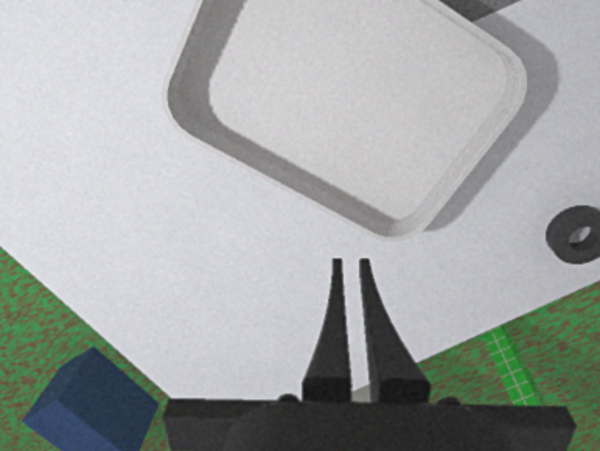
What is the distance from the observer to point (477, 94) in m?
0.450

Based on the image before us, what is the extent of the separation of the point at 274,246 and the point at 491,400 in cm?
164.2

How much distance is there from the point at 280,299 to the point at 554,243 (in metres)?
0.337

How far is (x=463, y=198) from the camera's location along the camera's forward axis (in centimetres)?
50.8

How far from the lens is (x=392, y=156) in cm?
48.7

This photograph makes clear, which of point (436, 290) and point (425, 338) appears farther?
point (425, 338)

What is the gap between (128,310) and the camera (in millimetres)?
617

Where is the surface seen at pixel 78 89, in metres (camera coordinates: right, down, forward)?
(-0.235, -0.145, 0.478)

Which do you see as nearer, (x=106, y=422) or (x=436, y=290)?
(x=436, y=290)

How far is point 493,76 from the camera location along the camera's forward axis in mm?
441

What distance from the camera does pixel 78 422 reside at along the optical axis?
5.272 feet

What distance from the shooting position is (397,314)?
23.33 inches

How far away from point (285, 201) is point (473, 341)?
4.615ft

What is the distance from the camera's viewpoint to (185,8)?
43.3 centimetres

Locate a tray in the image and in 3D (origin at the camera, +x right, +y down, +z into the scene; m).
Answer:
(336, 76), at (0.037, -0.151, 0.451)

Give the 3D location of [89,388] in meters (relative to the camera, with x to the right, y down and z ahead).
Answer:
(-0.777, 0.600, 1.692)

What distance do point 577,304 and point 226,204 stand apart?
1.517m
